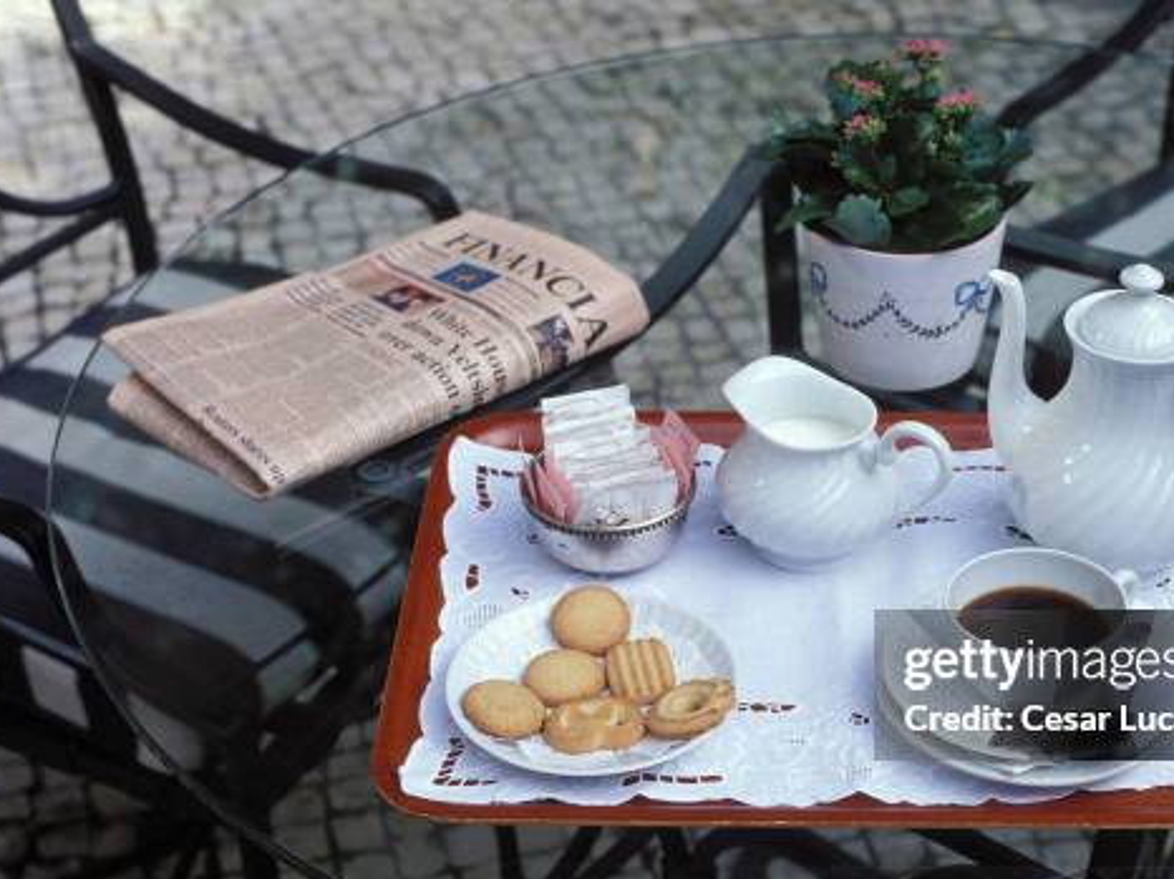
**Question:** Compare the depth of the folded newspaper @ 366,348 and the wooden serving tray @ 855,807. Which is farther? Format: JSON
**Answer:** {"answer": "folded newspaper"}

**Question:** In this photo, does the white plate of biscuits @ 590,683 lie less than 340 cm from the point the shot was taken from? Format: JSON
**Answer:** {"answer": true}

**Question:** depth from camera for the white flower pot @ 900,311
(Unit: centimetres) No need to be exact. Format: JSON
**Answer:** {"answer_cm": 160}

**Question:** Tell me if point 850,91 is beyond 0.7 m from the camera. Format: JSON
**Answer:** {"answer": true}

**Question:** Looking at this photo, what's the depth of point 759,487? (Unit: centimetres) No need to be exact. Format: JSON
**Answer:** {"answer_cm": 145}

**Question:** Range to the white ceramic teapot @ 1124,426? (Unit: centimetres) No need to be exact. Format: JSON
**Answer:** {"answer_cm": 143}

